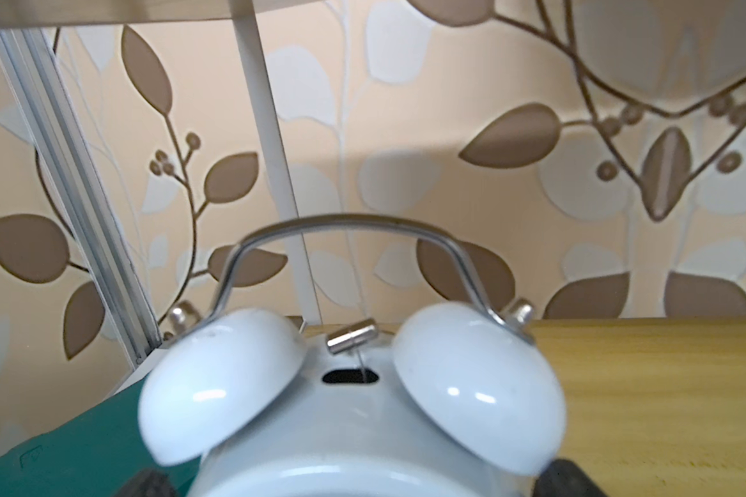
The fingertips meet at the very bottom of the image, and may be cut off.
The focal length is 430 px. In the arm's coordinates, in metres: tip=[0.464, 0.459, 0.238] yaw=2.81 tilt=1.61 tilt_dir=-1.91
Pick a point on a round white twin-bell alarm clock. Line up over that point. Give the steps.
Round white twin-bell alarm clock: pixel (360, 458)
Going straight down, the gripper lands: below the image
Offset right in the image ≈ 0.006 m
Offset up in the image ≈ -0.014 m (as if seen from straight overhead; perspective puts the point's pixel above the landing spot)
Image right, in the arm's axes = (cos(yaw), sin(yaw)) = (cos(2.81), sin(2.81)) = (-0.946, 0.326)
Image up, in the arm's axes = (-sin(yaw), cos(yaw)) = (-0.326, -0.946)
Move = offset right × image right + offset up × image up = 0.006 × (-0.946, 0.326) + (-0.014) × (-0.326, -0.946) = (-0.001, 0.015) m
New position = tip + move = (0.464, 0.459) + (-0.001, 0.015) = (0.463, 0.474) m
Length of the move = √((-0.001)² + 0.015²) = 0.015 m
Lined up to begin with (within 0.02 m)? 0.015 < 0.02, so yes
